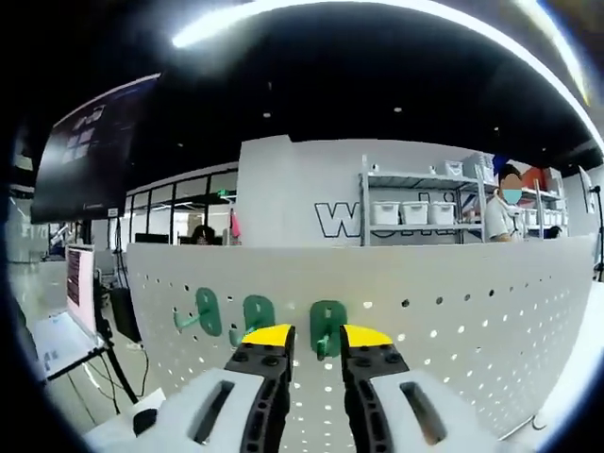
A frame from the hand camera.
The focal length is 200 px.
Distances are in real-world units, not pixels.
The distance of point (286, 164) from point (333, 179) is about 70 cm.
Relative to point (301, 296), point (390, 192) is further back by 235 cm.
From the lens, point (286, 164) is about 271 cm away.
From the look of it, point (333, 179) is 266 cm from the camera.
Point (295, 365) sits 13 cm from the camera.
The depth of point (469, 188) is 206 cm.
Point (295, 365) lies at a distance from point (301, 296) of about 6 cm.
Measured point to point, point (390, 192) and point (469, 188) are 119 cm apart.
